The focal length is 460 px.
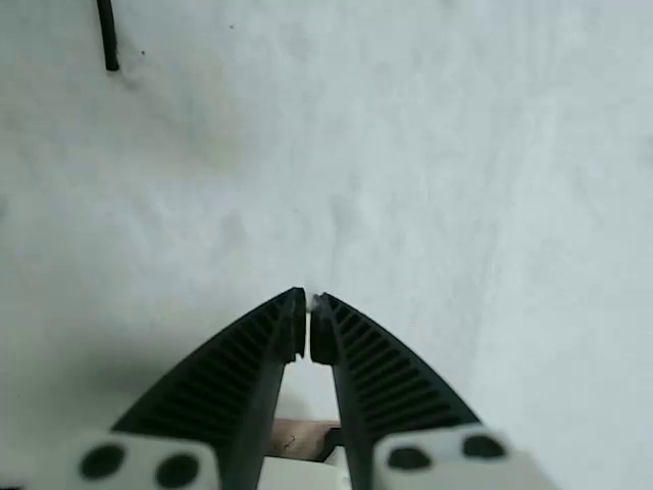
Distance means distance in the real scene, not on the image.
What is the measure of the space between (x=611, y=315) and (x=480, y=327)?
0.052 m

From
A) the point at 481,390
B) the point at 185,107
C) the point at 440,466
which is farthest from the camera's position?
the point at 481,390

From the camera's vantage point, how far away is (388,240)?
180 mm

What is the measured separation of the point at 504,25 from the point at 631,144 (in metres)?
0.062

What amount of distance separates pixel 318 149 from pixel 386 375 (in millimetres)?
92

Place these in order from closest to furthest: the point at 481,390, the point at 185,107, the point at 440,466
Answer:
the point at 440,466, the point at 185,107, the point at 481,390

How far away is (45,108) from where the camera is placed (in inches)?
6.44

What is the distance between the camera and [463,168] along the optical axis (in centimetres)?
16.7

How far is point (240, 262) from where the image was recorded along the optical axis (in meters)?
0.186

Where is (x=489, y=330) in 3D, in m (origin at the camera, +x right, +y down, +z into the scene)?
(0.071, 0.039, 0.195)

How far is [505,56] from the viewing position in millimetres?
151

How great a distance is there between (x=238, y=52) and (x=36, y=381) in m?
0.176

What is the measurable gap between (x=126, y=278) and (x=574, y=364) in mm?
193

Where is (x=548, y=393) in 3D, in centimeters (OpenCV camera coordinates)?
(10.1, 6.9, 20.7)

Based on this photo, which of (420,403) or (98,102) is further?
(98,102)

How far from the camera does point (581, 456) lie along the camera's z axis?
0.223 m

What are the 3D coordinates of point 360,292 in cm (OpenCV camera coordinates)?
(1.6, 2.2, 19.0)

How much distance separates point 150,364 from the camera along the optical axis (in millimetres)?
209

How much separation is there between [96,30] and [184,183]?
57 millimetres

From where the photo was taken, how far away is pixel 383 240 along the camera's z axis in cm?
18.0

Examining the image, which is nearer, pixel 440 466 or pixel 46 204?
pixel 440 466

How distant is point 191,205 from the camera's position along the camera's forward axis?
177 mm

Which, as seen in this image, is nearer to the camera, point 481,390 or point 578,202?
point 578,202
